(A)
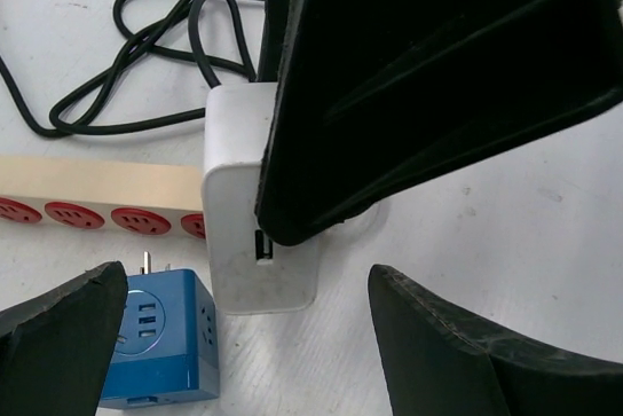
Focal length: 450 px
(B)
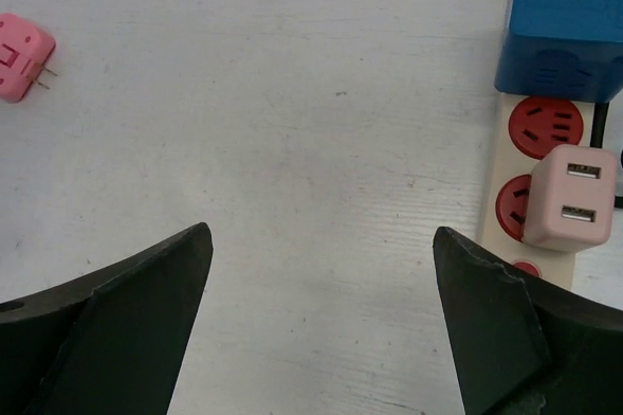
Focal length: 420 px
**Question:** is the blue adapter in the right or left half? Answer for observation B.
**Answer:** Right.

